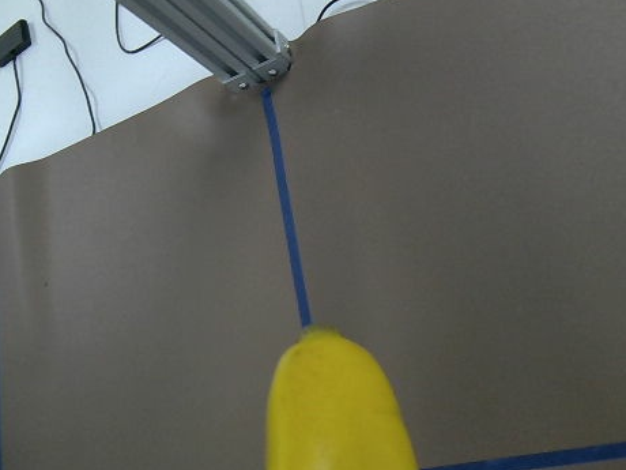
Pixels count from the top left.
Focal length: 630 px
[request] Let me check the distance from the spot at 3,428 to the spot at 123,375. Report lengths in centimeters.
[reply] 18.0cm.
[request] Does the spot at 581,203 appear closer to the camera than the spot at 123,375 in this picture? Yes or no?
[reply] Yes.
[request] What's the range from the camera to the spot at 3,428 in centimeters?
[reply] 67.2cm.
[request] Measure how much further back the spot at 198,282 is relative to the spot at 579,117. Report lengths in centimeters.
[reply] 12.6cm.
